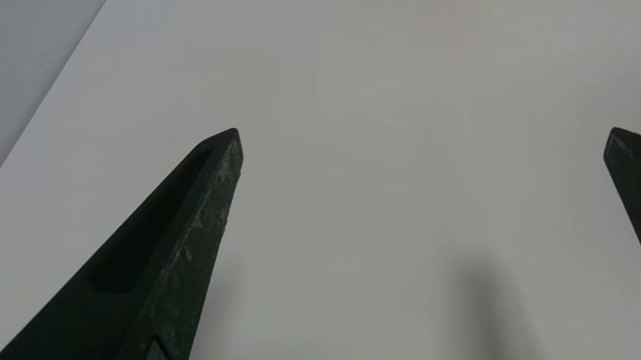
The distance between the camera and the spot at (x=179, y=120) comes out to 31.6 centimeters.
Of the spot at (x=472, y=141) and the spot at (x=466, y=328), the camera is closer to the spot at (x=466, y=328).
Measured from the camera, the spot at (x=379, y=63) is 29.3 centimeters away.
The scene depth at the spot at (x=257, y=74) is 32.5 centimeters.
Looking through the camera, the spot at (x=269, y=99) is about 30.3 centimeters away.
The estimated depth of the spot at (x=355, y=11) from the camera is 33.9 centimeters.
